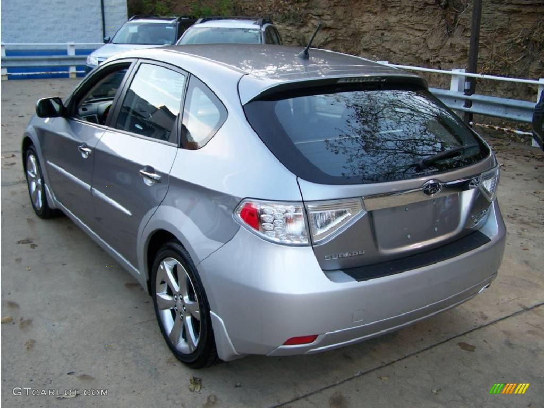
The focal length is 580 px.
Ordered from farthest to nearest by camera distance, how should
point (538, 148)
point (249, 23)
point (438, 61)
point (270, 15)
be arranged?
point (270, 15), point (438, 61), point (249, 23), point (538, 148)

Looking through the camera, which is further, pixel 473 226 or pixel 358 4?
pixel 358 4

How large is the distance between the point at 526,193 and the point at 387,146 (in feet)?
13.6

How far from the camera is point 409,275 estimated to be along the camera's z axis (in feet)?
9.29

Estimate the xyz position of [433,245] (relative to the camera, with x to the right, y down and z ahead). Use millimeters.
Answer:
(848, 216, 3023)

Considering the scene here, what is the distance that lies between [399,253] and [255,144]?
0.90m

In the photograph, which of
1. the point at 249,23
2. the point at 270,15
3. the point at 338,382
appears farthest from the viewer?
the point at 270,15

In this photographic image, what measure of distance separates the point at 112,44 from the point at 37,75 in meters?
4.09

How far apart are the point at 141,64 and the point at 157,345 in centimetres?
185

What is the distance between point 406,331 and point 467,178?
3.91ft

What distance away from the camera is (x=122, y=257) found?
392 centimetres

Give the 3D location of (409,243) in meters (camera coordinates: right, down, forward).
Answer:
(0.70, 0.20, 2.92)

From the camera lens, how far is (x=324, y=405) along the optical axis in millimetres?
3006

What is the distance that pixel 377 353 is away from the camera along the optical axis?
3.49m

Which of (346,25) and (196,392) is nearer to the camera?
(196,392)

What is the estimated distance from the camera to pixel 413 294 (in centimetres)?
286

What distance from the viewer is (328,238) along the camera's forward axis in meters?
2.67

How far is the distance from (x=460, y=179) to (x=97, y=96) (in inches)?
120

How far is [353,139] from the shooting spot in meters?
2.96

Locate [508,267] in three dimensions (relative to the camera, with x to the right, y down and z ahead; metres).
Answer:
(1.90, 0.51, 4.64)

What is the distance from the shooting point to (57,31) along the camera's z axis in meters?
20.5

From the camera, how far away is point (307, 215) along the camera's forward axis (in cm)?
263

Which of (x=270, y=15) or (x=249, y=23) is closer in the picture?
(x=249, y=23)
